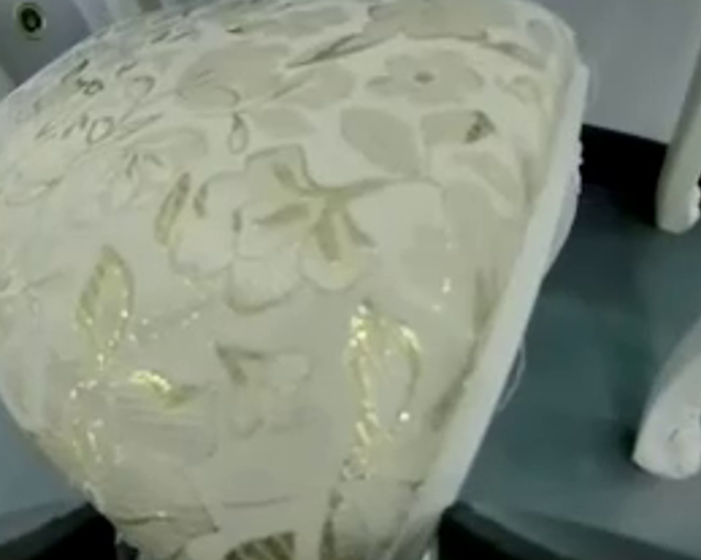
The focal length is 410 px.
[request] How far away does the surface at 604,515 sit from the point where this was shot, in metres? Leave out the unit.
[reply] 0.388
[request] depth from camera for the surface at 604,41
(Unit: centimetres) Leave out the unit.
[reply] 51.8
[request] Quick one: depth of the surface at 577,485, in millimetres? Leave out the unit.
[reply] 413
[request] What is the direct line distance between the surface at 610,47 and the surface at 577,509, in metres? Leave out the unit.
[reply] 0.601
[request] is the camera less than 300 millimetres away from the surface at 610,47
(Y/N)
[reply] N
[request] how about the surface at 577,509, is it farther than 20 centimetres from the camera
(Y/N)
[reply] Y
